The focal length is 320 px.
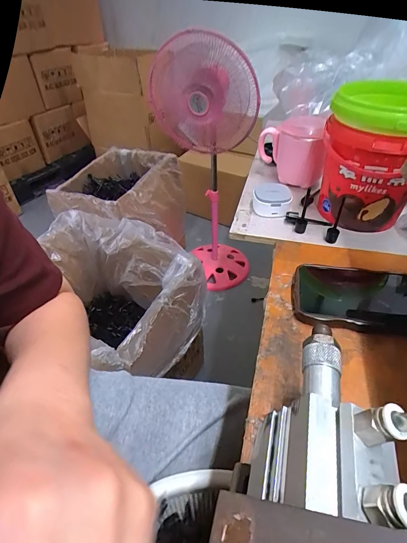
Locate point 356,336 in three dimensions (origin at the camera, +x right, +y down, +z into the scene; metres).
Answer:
(0.142, 0.061, 0.296)

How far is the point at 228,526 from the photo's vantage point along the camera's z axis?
0.124 meters

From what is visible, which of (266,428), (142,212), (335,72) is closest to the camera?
(266,428)

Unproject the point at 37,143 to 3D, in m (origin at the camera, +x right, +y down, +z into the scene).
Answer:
(-1.089, -0.843, 2.089)

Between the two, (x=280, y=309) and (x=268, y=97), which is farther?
(x=268, y=97)

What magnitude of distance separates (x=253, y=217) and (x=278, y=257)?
0.096 m

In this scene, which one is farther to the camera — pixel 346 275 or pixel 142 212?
pixel 142 212

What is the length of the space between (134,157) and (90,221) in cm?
56.7

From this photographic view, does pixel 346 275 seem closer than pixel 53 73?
Yes

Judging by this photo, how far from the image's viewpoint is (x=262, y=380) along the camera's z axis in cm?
26.8

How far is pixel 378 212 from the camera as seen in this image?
400 millimetres

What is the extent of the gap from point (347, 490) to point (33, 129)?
2505 millimetres

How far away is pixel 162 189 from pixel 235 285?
1.607 ft

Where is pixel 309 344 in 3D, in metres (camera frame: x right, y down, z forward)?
(0.070, 0.048, 0.210)

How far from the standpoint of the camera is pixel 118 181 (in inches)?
53.04

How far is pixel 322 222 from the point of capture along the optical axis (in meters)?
0.434

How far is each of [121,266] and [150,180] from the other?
0.474 meters

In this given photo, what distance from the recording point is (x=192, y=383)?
46.0cm

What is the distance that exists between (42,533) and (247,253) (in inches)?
61.72

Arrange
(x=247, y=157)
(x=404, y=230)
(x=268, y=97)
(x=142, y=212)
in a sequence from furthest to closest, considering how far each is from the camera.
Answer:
1. (x=247, y=157)
2. (x=268, y=97)
3. (x=142, y=212)
4. (x=404, y=230)

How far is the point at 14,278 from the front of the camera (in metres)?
0.247

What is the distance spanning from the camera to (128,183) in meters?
1.395

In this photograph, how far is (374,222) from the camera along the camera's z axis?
41.0cm
